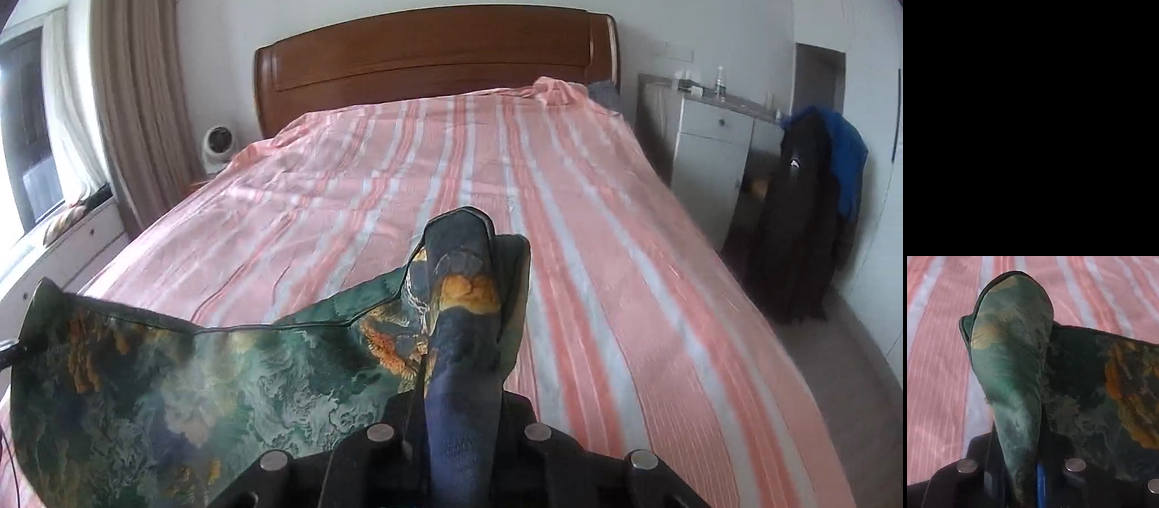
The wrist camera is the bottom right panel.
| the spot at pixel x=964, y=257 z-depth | 0.59 m |
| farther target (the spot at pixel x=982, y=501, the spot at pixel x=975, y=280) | the spot at pixel x=975, y=280 |
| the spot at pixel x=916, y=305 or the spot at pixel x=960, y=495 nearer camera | the spot at pixel x=960, y=495 |
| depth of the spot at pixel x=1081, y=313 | 0.52 m |
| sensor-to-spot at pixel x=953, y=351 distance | 0.40 m |
